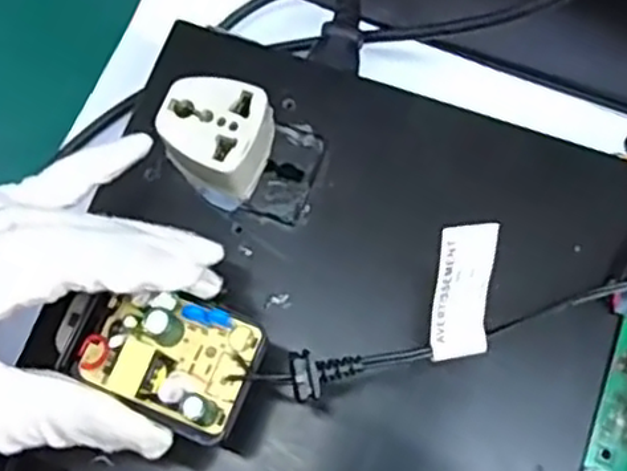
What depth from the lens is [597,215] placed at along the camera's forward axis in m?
0.33

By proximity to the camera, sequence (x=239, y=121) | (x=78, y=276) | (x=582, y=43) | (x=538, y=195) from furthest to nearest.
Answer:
(x=582, y=43) → (x=538, y=195) → (x=239, y=121) → (x=78, y=276)

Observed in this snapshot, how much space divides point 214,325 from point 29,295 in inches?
2.16

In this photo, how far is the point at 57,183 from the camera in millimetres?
293

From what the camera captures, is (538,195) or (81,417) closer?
(81,417)

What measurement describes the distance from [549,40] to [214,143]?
0.17m

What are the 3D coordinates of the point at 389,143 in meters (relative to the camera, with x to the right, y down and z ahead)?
(0.032, -0.039, 0.341)

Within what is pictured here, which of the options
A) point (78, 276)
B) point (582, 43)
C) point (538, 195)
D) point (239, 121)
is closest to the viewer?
point (78, 276)

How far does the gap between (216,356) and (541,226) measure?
0.499 feet

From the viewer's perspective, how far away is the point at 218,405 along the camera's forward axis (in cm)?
24.7

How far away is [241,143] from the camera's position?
299 mm

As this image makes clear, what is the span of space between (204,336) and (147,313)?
2.0 centimetres

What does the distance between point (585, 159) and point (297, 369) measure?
158mm

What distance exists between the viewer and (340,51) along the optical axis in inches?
14.30

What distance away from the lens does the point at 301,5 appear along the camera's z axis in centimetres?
41.3

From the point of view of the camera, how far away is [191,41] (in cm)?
35.0

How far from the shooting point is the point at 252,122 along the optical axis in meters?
0.30

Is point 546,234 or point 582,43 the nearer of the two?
point 546,234

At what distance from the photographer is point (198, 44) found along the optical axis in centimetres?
34.9

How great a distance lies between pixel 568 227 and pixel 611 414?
76 mm

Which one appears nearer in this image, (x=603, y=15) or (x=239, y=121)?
(x=239, y=121)

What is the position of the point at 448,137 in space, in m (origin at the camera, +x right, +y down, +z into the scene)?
(0.057, -0.041, 0.338)

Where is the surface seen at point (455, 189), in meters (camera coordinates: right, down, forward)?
(0.059, -0.019, 0.339)
